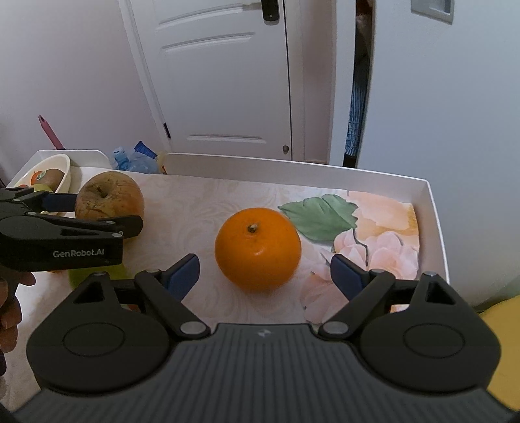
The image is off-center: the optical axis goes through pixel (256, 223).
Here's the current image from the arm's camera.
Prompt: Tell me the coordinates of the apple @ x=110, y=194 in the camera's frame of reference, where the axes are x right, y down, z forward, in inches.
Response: (-5.3, -0.2, 7.2)

